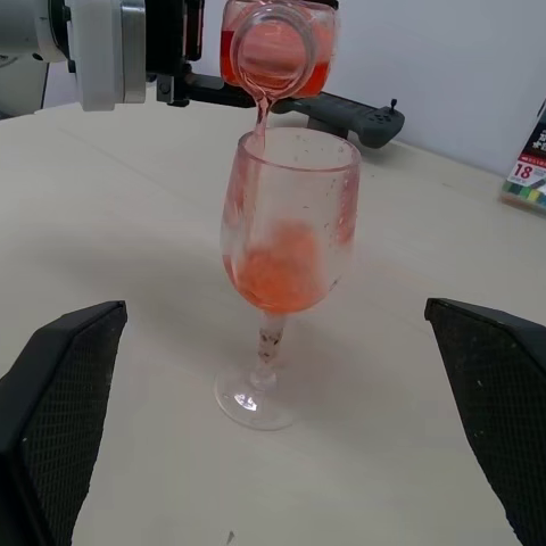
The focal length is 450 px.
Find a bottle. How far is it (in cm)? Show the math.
Location: (276, 42)
Opposite edges: (221, 50), (333, 50)
Apparent size = 333 - 221 = 112 px
True size ≈ 5.6 cm
Distance from the camera = focal length * true size / apparent size = 450 * 5.6 / 112 = 22.5 cm
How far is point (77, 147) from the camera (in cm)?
62.0
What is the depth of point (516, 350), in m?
0.073
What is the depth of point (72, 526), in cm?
7.0
